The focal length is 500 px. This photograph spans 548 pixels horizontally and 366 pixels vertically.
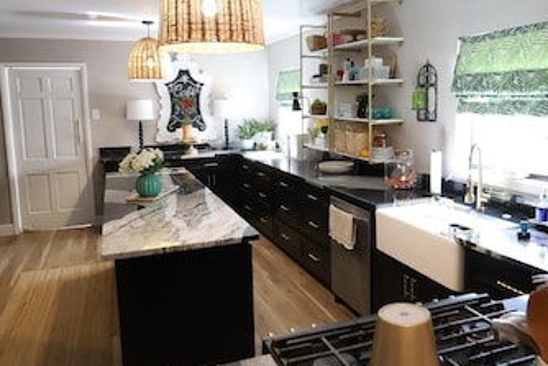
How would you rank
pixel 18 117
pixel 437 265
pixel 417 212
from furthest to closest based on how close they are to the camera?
pixel 18 117, pixel 417 212, pixel 437 265

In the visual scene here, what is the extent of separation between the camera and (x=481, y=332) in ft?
4.36

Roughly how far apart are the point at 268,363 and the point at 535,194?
217 cm

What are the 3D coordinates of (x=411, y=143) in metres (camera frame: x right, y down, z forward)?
(1.08, -0.31, 3.84)

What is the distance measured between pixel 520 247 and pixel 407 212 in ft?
3.01

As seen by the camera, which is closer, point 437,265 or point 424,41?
point 437,265

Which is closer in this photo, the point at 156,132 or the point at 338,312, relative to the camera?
the point at 338,312

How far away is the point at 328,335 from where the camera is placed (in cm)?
136

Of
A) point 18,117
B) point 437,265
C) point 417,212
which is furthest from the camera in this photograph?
point 18,117

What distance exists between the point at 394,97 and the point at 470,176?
41.8 inches

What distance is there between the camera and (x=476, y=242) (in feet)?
7.47

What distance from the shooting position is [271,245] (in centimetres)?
531

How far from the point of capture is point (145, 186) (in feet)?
11.8

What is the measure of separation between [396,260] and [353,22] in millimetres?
2398

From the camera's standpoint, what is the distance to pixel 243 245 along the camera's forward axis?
266 centimetres

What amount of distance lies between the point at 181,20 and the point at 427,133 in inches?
93.6

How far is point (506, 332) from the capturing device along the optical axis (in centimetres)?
86

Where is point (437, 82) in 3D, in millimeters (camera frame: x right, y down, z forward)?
(1170, -715, 3454)

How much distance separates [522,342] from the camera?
0.85 metres

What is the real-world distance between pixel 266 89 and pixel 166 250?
4.97m

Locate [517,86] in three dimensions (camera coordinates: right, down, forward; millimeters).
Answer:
(1401, -555, 2742)

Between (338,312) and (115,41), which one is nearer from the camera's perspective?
(338,312)

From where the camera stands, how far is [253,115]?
704 cm
